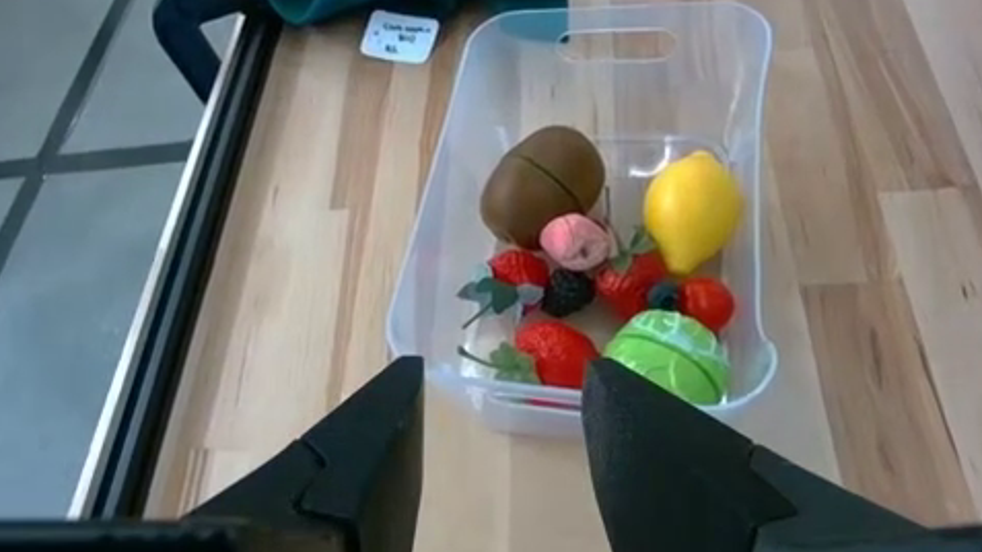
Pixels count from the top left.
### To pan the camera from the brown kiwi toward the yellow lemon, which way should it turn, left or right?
right

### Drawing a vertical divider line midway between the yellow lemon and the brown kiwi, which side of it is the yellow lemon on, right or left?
right

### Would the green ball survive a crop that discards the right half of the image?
no

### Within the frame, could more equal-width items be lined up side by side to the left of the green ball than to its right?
yes

